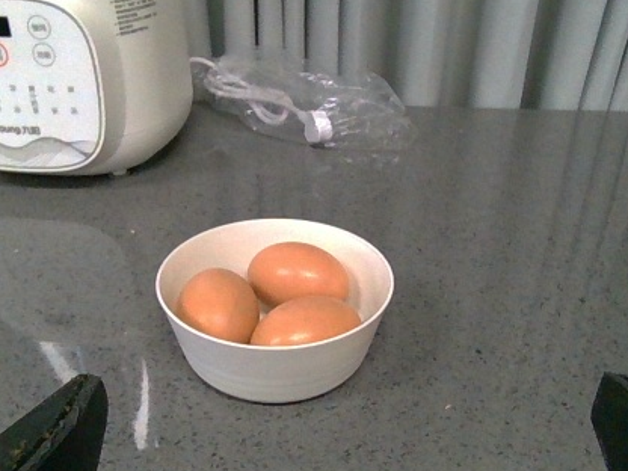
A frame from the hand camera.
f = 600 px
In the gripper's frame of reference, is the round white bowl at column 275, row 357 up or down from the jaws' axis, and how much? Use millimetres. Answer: The TCP, moving up or down in the tool frame to center on the round white bowl at column 275, row 357, needs to go 96 mm down.
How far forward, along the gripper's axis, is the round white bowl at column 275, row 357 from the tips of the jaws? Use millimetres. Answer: In the pointing direction, the distance still to close between the jaws and the round white bowl at column 275, row 357 is 126 mm.
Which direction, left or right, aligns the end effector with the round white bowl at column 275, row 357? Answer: From the hand's current position, the round white bowl at column 275, row 357 is to the left.
